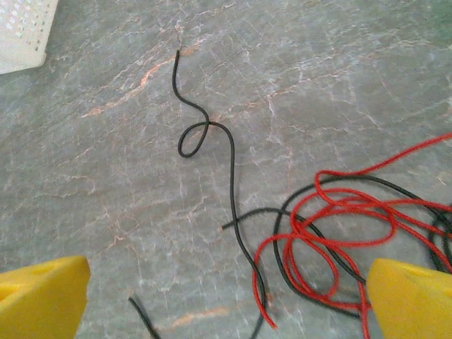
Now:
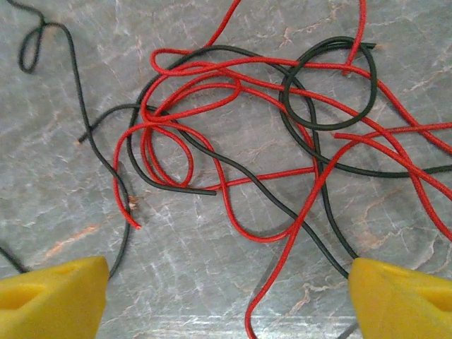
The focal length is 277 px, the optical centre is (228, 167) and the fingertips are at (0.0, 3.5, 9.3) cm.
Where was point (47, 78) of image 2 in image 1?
[200, 165]
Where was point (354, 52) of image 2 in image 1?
out of view
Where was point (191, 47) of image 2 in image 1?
[340, 168]
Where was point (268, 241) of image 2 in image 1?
out of view
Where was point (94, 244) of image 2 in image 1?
[222, 325]
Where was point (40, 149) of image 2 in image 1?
[184, 225]
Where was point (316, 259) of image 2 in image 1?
out of view
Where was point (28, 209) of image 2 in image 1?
[165, 275]
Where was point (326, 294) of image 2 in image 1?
out of view
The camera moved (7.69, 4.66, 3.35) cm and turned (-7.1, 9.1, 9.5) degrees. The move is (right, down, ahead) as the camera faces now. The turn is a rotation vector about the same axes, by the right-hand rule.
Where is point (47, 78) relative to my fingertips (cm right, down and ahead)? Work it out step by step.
Same point in image 1: (200, 165)
Lens distortion: small
Corrected for the turn = (200, 165) rotated by (7.1, -9.1, -9.5) degrees = (151, 139)
Parallax in x = 151 - 47 = 104 px
Pixels from centre = 151 - 228 = -77 px
Depth = (focal length · move right - pixels from centre · move ahead) / parallax = (277 · 7.69 - (-77) · 3.35) / 104 = (2130.13 - (-257.95)) / 104 = 2388.08 / 104 = 23.0 cm
Right of the camera ≈ -15.2 cm
Down from the camera ≈ -7.4 cm
Offset = (right, down, depth) - fingertips = (-15.2, -7.4, 23.0) - (0.0, 3.5, 9.3) = (-15.2, -10.9, 13.7) cm
Between the fingers? no
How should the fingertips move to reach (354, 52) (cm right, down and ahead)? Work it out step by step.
Same point in image 1: out of view, so can't triangulate
Estimated depth ≈ 16.3 cm
Right of the camera = (x - centre x) · depth / focal length = (354 - 228) · 16.3 / 277 = 7.4 cm
Down from the camera = (y - centre y) · depth / focal length = (52 - 167) · 16.3 / 277 = -6.8 cm
Offset = (right, down, depth) - fingertips = (7.4, -6.8, 16.3) - (0.0, 3.5, 9.3) = (7.4, -10.3, 7.0) cm
Between the fingers? no
